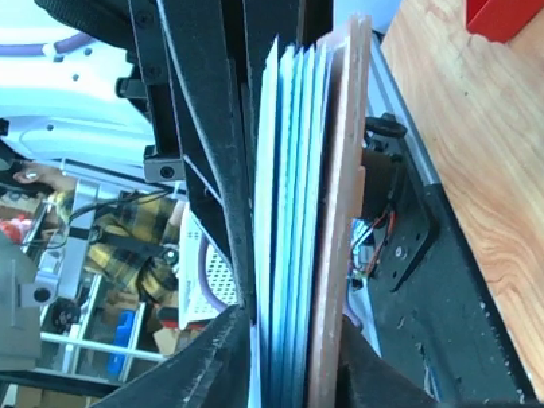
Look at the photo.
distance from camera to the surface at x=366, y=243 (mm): 532
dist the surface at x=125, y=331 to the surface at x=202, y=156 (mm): 4416
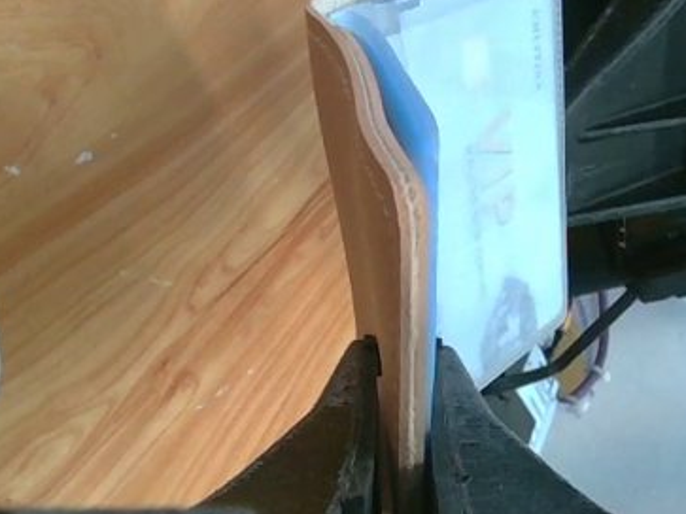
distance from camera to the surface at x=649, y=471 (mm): 593
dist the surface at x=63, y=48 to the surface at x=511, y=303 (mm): 182
